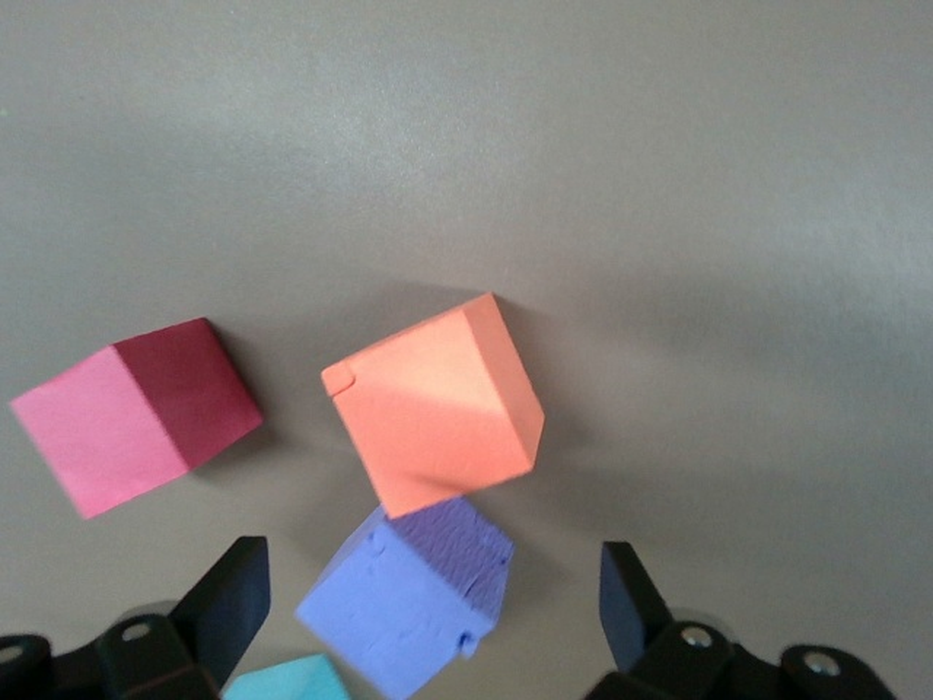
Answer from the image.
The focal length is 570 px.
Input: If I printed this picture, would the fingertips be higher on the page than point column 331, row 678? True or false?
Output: true
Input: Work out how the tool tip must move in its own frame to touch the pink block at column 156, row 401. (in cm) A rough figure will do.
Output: 12 centimeters left, then 4 centimeters up, then 7 centimeters forward
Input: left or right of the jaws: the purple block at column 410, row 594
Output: left
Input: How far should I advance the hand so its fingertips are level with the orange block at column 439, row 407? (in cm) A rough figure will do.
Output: 4 centimeters
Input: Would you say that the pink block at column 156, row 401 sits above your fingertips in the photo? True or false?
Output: true
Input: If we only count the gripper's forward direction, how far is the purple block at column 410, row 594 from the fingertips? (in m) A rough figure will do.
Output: 0.05 meters
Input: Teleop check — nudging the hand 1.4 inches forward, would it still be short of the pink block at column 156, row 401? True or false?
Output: true
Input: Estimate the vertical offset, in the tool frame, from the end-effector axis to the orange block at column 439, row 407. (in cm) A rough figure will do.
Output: 4 centimeters up
